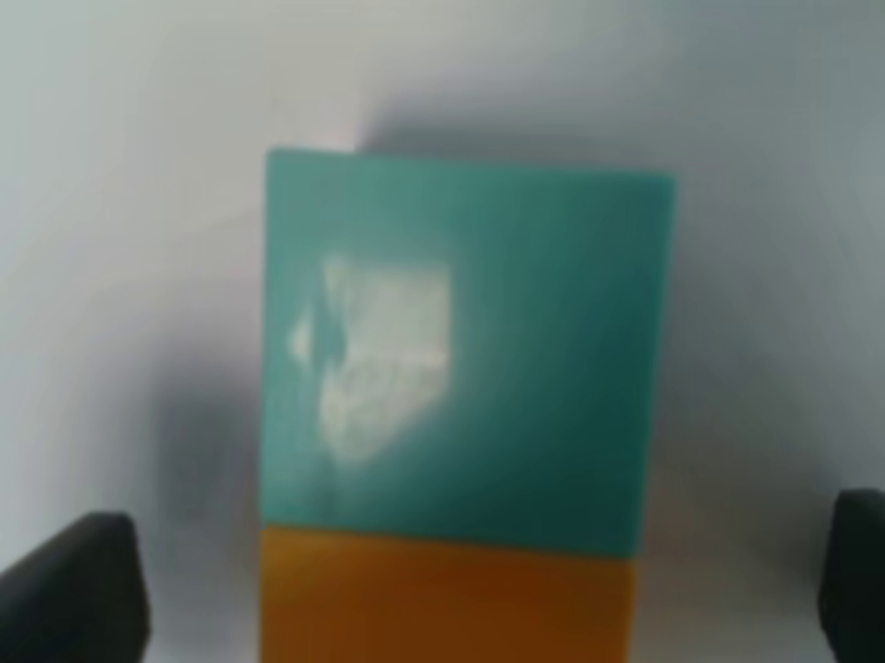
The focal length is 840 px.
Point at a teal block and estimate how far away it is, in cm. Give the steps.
Pixel: (470, 332)
Opposite edges: (266, 341), (653, 366)
Size in pixels = sqrt((653 - 266)**2 + (366 - 341)**2) = 388 px
Real size ~ 4.3 cm
Depth = focal length * real size / size in pixels = 840 * 4.3 / 388 = 9.3 cm
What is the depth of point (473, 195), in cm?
9.1
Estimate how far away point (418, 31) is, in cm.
12.1
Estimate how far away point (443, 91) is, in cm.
12.2
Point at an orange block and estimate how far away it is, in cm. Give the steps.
Pixel: (451, 602)
Opposite edges: (262, 594), (633, 599)
Size in pixels = sqrt((633 - 262)**2 + (599 - 594)**2) = 371 px
Real size ~ 4.3 cm
Depth = focal length * real size / size in pixels = 840 * 4.3 / 371 = 9.7 cm
